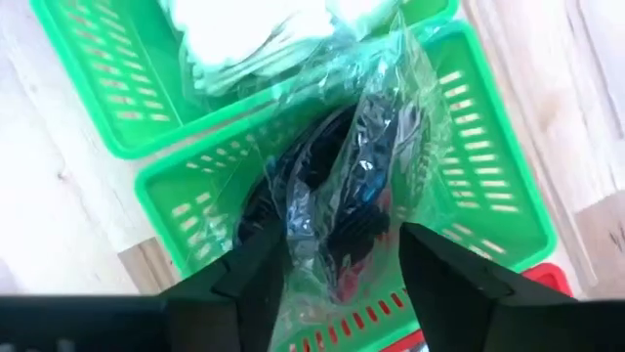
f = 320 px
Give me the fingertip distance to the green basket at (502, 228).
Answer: Approx. 9.9 centimeters.
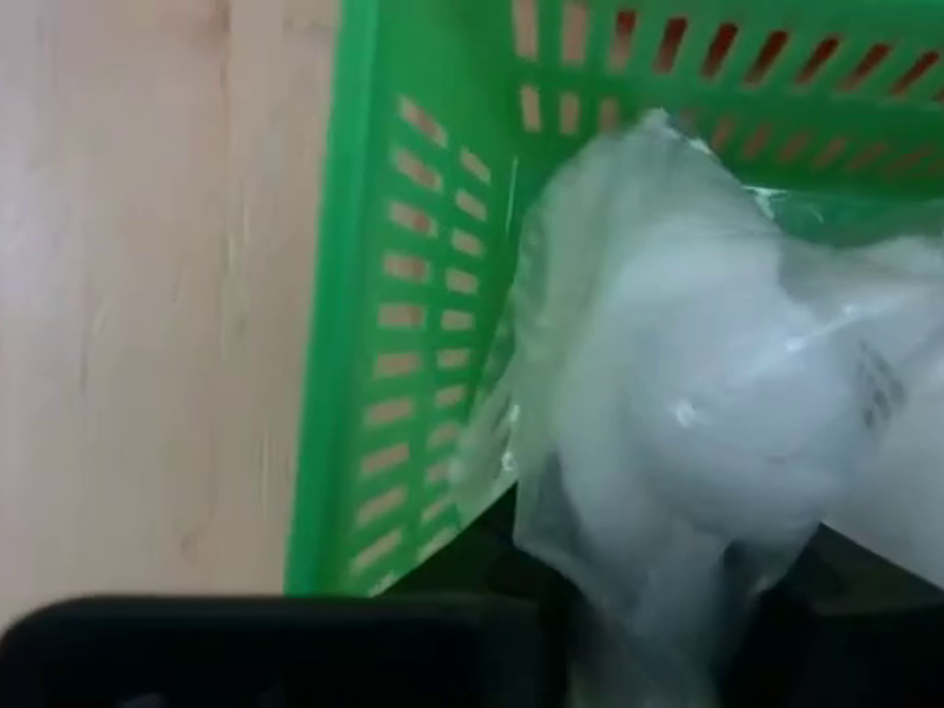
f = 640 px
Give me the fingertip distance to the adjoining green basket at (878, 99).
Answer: Approx. 6.9 centimeters.
